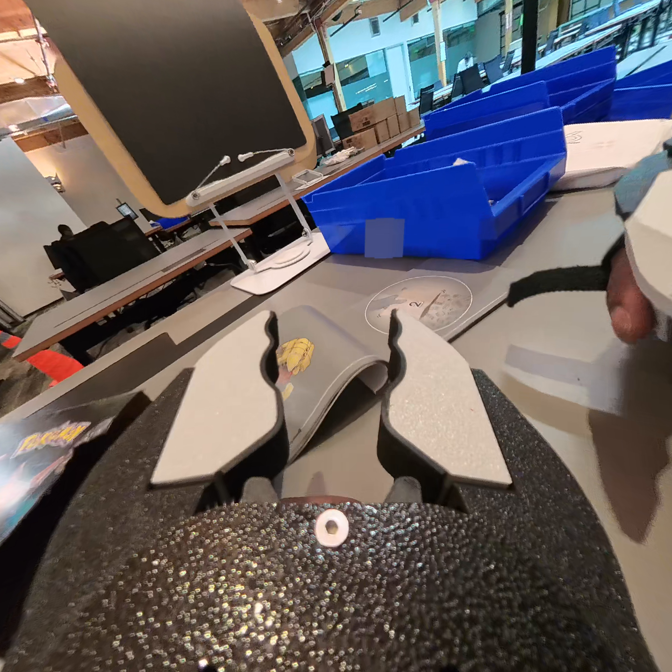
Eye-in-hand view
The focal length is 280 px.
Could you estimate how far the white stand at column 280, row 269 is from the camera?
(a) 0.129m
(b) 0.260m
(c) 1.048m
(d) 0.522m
(d)
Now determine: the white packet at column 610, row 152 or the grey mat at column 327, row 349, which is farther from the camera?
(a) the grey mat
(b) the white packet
(b)
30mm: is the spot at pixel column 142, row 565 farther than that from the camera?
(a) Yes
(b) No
(a)
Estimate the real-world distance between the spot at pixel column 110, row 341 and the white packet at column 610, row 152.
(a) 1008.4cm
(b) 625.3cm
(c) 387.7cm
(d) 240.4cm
(c)
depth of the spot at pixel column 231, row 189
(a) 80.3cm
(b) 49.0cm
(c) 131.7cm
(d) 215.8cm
(b)
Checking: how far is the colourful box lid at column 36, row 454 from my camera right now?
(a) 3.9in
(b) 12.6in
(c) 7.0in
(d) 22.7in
(c)
